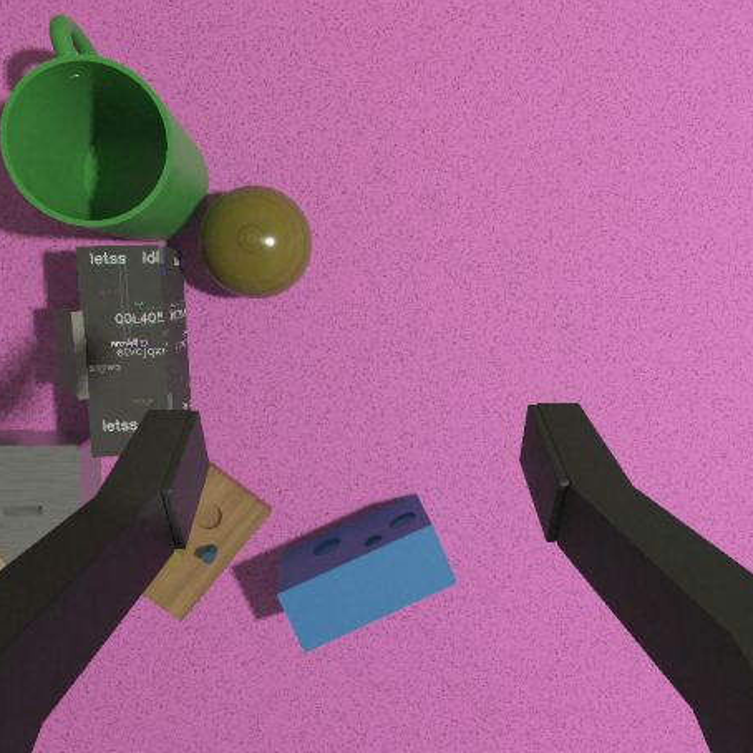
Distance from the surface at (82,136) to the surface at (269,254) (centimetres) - 14.4 cm
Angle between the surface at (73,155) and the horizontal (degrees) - 90 deg
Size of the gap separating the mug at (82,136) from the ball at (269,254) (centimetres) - 1.0 cm
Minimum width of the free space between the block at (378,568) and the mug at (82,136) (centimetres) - 23.3 cm
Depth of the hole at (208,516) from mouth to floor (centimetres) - 0.4 cm
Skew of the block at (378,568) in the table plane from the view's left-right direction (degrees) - 23 deg
